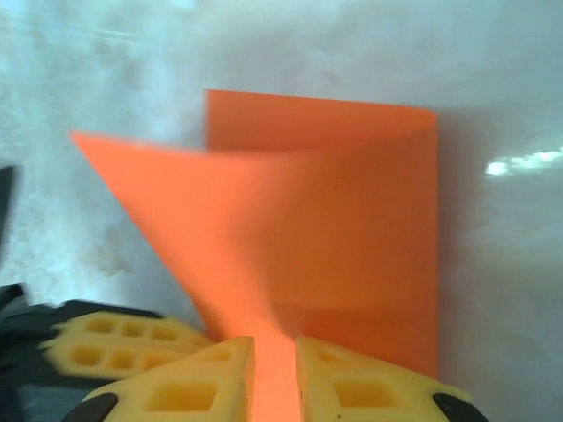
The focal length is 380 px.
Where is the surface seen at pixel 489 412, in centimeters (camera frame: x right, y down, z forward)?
(4.5, 4.4, 8.1)

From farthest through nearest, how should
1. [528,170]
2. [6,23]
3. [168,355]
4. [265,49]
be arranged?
1. [6,23]
2. [168,355]
3. [265,49]
4. [528,170]

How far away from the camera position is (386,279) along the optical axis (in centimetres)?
9.0

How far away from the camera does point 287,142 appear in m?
0.11

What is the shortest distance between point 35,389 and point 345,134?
0.11 m

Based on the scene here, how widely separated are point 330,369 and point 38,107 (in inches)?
10.95

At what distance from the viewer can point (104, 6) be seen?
0.17 m

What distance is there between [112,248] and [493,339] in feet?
0.62

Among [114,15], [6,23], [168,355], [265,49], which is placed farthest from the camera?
[6,23]

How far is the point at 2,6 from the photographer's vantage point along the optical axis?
27.6cm

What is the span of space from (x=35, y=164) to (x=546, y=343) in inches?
12.91

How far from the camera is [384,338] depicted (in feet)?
0.31

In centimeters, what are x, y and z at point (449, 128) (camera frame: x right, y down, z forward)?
(3.4, -1.7, 7.7)

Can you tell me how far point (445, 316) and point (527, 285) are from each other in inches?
0.73

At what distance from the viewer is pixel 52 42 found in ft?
0.72

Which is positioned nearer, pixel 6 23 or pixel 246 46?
pixel 246 46

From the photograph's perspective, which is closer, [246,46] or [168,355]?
[246,46]

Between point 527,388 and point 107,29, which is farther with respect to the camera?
point 107,29

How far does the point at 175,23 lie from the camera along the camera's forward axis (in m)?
0.13

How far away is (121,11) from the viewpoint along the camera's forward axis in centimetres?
15.9

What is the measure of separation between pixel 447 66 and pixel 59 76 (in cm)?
22.7

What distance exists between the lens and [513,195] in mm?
71

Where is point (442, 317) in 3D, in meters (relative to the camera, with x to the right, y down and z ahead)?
(0.036, 0.024, 0.085)
